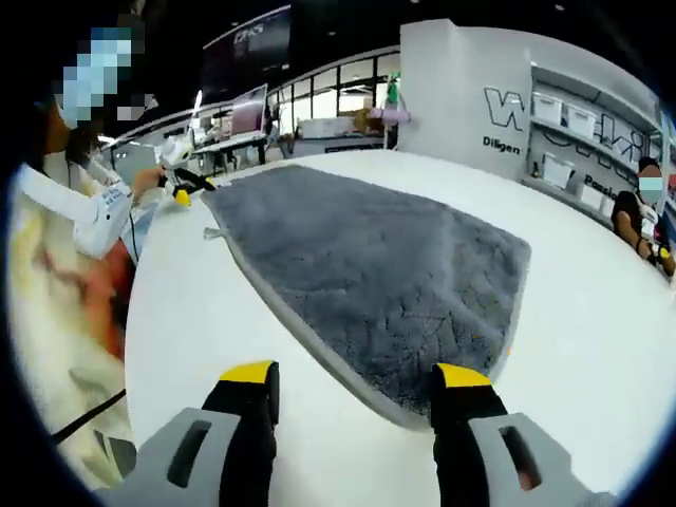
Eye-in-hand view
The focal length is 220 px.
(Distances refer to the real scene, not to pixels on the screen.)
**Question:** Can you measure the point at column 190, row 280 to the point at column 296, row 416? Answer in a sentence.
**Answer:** In the real scene, the point at column 190, row 280 and the point at column 296, row 416 are separated by 7.7in, point to point.

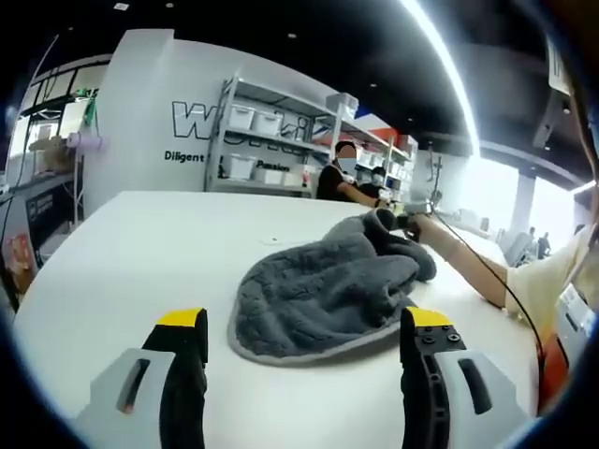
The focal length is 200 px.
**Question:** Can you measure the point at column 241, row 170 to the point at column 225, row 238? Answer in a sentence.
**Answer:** In the real scene, the point at column 241, row 170 and the point at column 225, row 238 are separated by 76.2in, point to point.

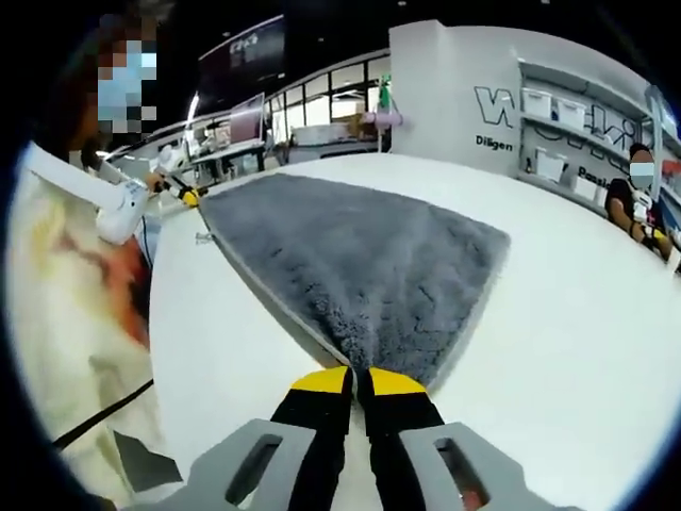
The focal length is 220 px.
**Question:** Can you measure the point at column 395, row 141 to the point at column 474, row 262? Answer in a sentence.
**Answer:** In the real scene, the point at column 395, row 141 and the point at column 474, row 262 are separated by 118.3in, point to point.

